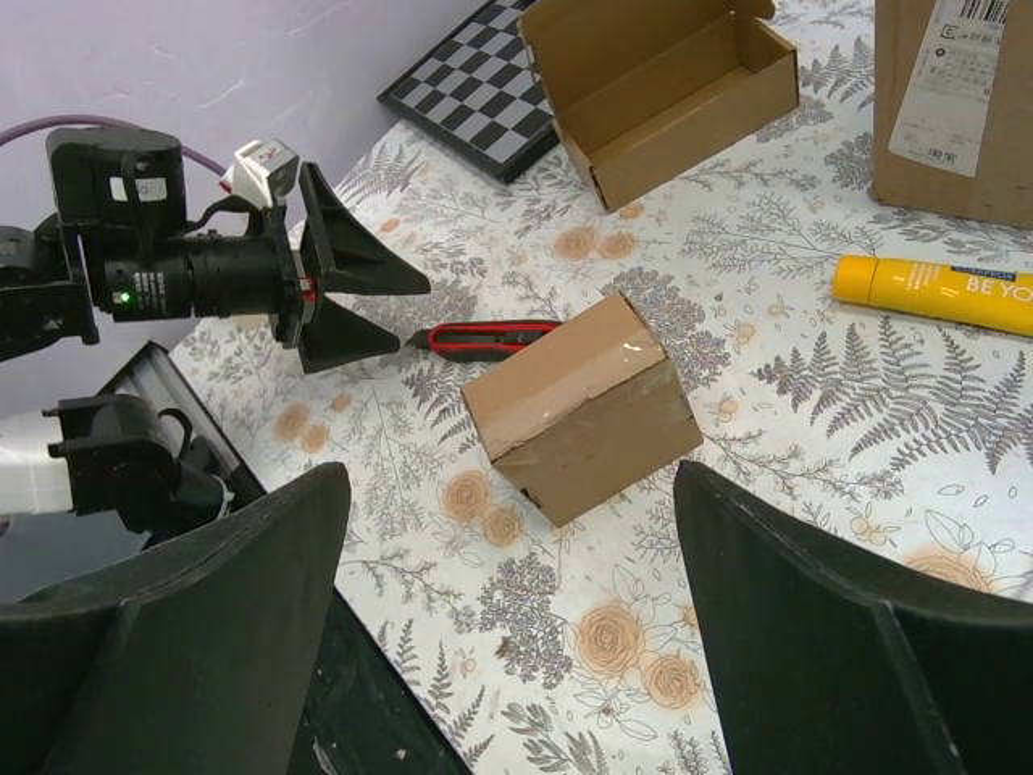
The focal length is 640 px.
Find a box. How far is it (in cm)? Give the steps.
Position in the image: (583, 412)
Endpoints: (495, 467), (670, 360)
Size in pixels = sqrt((670 - 495)^2 + (467 - 360)^2) = 205 px
Physical size ≈ 10.8 cm
Depth = focal length * physical size / size in pixels = 640 * 10.8 / 205 = 33.7 cm
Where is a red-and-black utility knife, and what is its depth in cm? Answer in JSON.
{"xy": [464, 343], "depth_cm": 51.5}
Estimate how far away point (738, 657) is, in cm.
10.7
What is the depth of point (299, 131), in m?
0.763
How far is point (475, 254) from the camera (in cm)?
59.6
